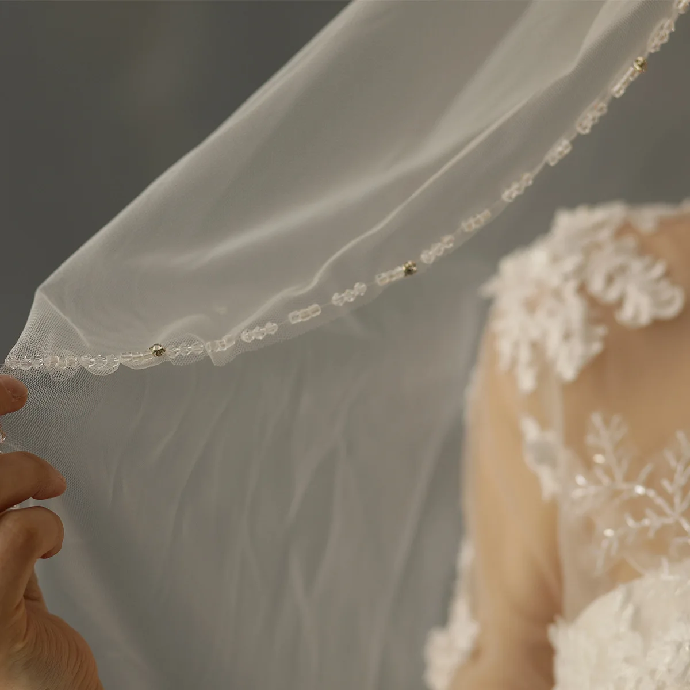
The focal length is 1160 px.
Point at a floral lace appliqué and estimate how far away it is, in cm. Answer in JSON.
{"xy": [541, 456], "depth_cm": 82.0}
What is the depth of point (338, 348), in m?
0.79
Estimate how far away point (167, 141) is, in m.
0.76
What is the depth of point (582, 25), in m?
0.66
